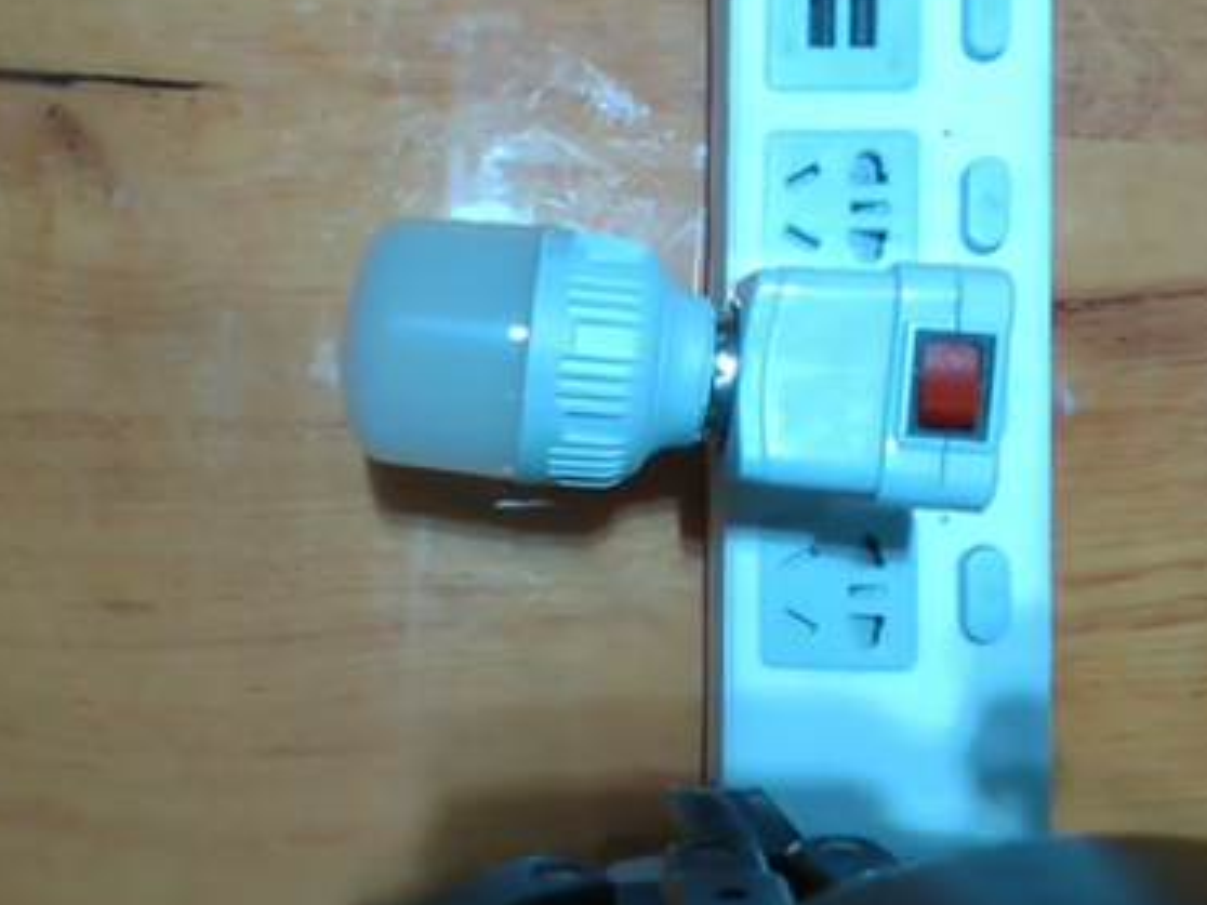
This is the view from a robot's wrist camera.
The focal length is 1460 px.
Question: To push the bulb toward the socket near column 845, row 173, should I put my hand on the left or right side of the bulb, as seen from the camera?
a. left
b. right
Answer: a.

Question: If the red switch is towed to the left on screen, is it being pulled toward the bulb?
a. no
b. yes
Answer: b.

